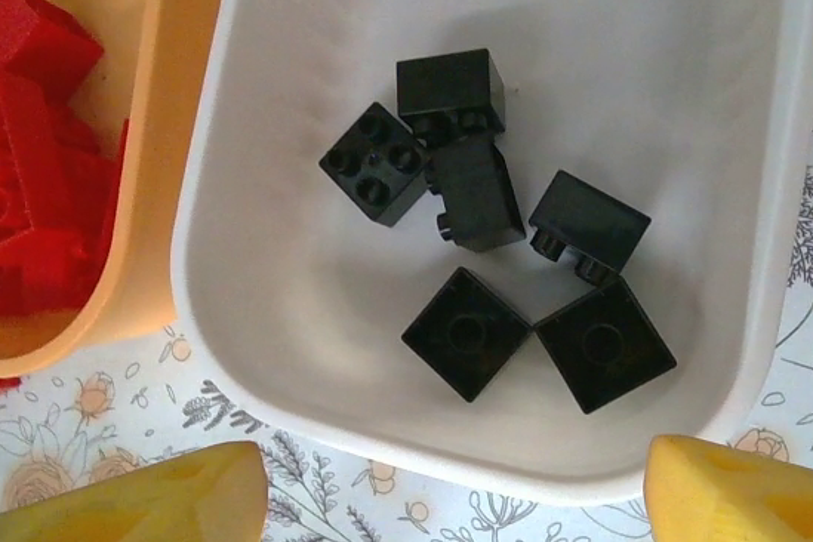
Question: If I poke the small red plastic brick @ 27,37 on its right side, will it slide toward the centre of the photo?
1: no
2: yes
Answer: 1

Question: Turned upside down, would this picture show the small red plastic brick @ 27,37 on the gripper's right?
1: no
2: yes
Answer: 2

